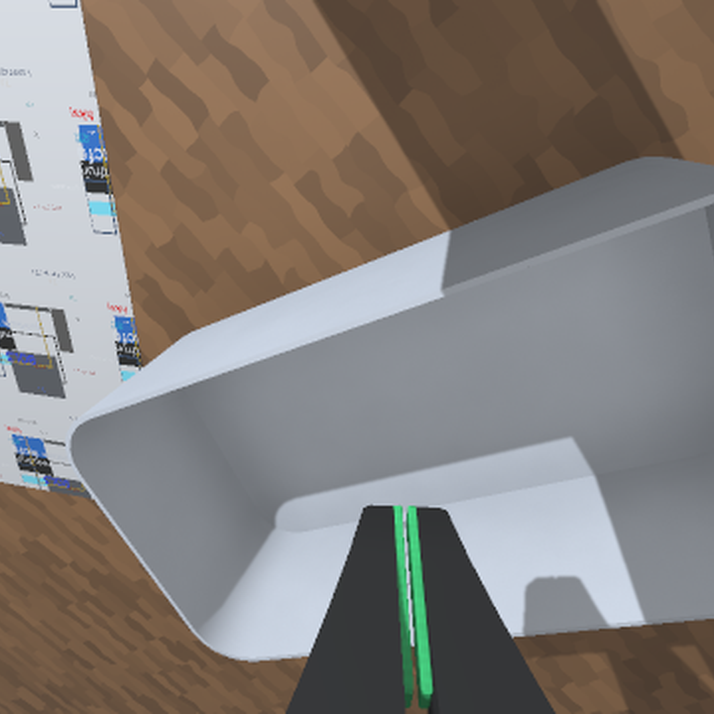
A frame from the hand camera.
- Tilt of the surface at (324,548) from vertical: 0°
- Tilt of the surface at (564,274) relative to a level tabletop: 0°
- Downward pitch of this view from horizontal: 62°
